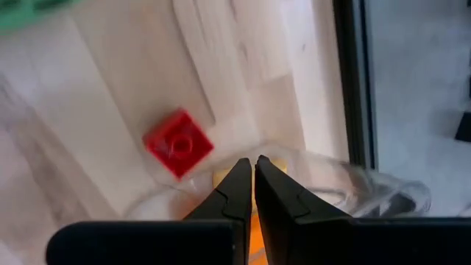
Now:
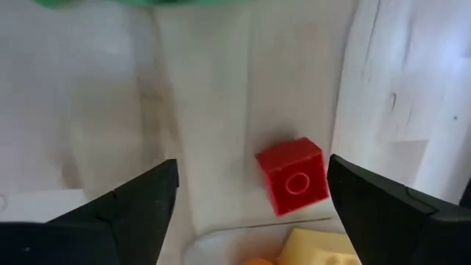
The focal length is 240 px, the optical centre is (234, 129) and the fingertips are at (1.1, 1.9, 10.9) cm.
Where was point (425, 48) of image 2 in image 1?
out of view
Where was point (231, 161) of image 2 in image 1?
[125, 152]
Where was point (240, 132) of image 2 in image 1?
[120, 124]
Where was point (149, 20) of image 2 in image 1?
out of view
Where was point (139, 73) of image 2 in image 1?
out of view
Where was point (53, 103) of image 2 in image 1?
out of view
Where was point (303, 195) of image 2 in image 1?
[192, 154]
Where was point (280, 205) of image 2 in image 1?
[175, 169]
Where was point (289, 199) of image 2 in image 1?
[182, 162]
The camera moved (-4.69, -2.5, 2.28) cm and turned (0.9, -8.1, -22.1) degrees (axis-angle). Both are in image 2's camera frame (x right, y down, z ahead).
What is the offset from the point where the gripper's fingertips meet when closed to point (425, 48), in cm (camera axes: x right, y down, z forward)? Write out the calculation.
Same point in image 1: out of view, so can't triangulate
Estimated depth ≈ 13.6 cm
Right of the camera ≈ 11.0 cm
Down from the camera ≈ -4.7 cm
From the fingertips = (right, down, depth) - fingertips = (11.0, -4.7, 13.6) - (1.1, 1.9, 10.9) = (9.9, -6.6, 2.7) cm
Would closing now pinch that exact spot? no
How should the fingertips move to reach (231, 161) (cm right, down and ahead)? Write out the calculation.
Same point in image 1: (125, 152)
Lens distortion: small
Without the rotation = (125, 152) rotated by (-0.9, 8.1, 22.1) degrees = (162, 120)
Parallax in x = 162 - 231 = -69 px
Pixels from centre = 162 - 234 = -72 px
Depth = (focal length × move right - pixels from centre × move ahead) / parallax = (240 × (-4.69) - (-72) × 2.28) / (-69) = (-1125.6 - (-164.16)) / (-69) = -961.44 / (-69) = 13.9 cm
Right of the camera = (x - centre x) × depth / focal length = (231 - 234) × 13.9 / 240 = -0.2 cm
Down from the camera = (y - centre y) × depth / focal length = (161 - 129) × 13.9 / 240 = 1.9 cm
From the fingertips = (right, down, depth) - fingertips = (-0.2, 1.9, 13.9) - (1.1, 1.9, 10.9) = (-1.3, 0.0, 3.0) cm
Would closing now pinch that exact spot? no
